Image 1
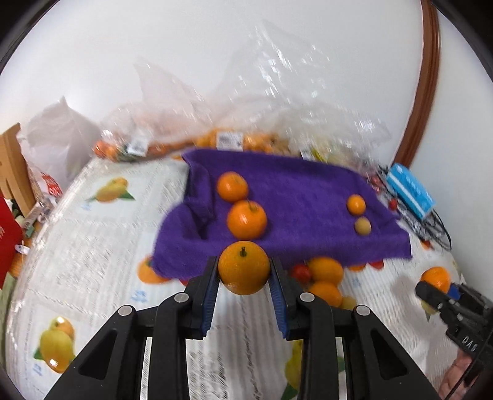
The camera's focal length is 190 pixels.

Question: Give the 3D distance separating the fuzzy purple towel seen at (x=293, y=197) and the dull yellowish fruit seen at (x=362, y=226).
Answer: 4.8 inches

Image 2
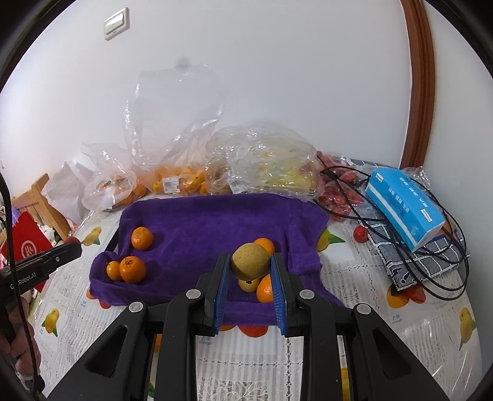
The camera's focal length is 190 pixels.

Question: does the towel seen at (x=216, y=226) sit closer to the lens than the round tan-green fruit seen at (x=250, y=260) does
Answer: no

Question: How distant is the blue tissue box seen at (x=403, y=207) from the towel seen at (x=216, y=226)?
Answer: 12.8 inches

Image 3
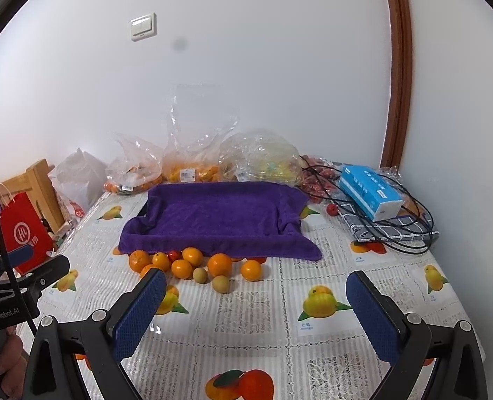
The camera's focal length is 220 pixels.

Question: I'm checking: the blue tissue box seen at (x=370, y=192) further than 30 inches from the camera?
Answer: no

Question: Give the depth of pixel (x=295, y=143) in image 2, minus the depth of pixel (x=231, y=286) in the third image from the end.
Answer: 4.4 inches

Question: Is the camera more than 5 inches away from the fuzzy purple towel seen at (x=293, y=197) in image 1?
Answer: yes

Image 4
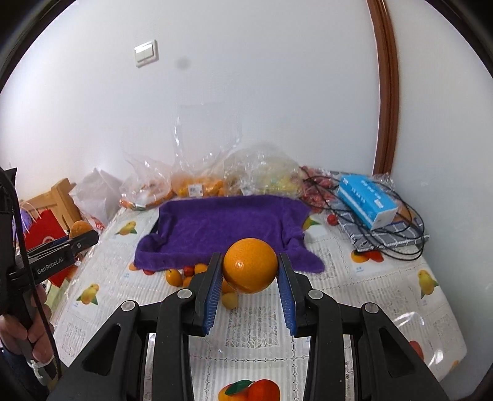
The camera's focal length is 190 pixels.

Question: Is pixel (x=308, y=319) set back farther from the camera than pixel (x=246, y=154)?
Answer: no

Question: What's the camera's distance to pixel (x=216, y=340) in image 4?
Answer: 9.3 inches

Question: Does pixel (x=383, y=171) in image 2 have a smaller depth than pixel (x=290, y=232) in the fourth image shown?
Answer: yes

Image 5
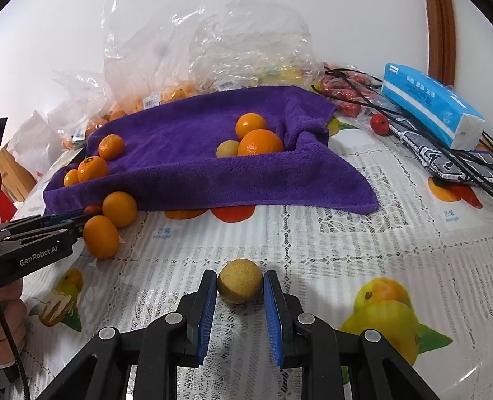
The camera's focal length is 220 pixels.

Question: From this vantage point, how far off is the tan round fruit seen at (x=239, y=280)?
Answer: 4.2 inches

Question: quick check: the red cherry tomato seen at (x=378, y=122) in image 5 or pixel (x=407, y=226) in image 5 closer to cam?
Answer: pixel (x=407, y=226) in image 5

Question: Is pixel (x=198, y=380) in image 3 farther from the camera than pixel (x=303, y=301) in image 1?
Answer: yes

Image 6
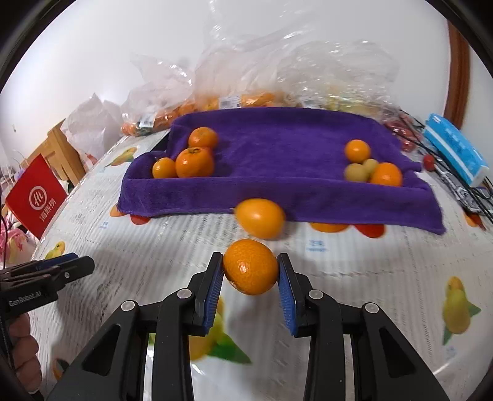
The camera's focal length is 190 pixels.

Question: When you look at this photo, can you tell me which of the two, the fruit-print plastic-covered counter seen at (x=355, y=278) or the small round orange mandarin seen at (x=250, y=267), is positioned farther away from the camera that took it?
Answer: the fruit-print plastic-covered counter

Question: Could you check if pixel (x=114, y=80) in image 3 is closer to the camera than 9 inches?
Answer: no

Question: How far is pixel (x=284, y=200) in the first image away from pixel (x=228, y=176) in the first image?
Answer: 3.8 inches

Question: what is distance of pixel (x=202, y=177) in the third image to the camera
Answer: 23.3 inches

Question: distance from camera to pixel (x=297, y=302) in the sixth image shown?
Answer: 2.8 inches

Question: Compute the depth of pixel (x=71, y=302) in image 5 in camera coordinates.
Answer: 5.0 inches

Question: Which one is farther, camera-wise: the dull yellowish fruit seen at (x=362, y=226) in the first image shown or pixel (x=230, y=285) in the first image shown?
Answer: the dull yellowish fruit seen at (x=362, y=226) in the first image shown

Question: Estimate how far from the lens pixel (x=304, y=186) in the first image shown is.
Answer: 13.0 inches

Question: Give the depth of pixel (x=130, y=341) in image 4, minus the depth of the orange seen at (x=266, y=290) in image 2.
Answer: -6.1 inches

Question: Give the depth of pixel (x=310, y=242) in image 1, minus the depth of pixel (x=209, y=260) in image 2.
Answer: -3.6 inches

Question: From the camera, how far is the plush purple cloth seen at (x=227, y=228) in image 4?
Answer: 17.7 inches

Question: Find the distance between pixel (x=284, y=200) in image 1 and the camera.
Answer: 11.3 inches

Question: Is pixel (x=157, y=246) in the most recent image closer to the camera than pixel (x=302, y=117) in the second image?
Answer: yes

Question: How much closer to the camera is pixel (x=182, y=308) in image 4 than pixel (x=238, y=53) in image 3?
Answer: 18.0 inches

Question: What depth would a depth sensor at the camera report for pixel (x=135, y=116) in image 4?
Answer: 21.2 inches

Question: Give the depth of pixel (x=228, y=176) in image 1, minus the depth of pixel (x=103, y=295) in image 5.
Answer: 4.7 inches

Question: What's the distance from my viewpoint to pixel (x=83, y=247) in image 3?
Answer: 15.8 inches

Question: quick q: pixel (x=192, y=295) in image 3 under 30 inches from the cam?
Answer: yes

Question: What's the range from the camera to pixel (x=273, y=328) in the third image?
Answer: 10.1 inches

